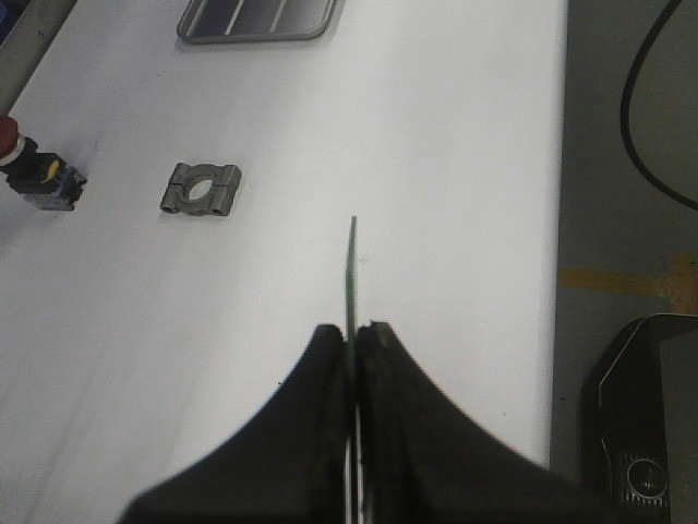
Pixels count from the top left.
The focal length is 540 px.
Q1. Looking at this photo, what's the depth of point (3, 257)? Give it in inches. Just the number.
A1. 16.4

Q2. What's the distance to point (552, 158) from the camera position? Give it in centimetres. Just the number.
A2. 34.2

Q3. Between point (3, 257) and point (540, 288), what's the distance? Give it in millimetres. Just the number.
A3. 390

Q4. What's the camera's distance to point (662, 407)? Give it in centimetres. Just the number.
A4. 72.4

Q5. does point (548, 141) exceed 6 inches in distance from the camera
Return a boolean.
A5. true

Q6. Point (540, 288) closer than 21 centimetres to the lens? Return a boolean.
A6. false

